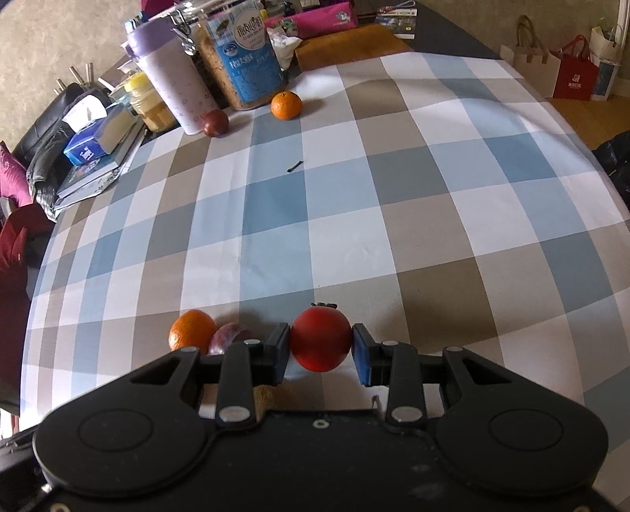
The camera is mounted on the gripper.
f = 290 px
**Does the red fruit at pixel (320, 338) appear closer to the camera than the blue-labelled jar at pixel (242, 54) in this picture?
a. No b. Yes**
b. Yes

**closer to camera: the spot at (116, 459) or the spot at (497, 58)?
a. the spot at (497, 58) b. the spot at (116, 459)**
b. the spot at (116, 459)

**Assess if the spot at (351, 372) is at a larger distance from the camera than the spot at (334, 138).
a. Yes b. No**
b. No

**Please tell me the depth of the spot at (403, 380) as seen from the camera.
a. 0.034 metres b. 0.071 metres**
b. 0.071 metres

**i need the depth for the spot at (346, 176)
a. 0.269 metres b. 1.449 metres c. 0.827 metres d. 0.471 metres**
a. 0.269 metres

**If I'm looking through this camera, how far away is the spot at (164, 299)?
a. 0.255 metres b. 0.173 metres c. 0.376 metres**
a. 0.255 metres

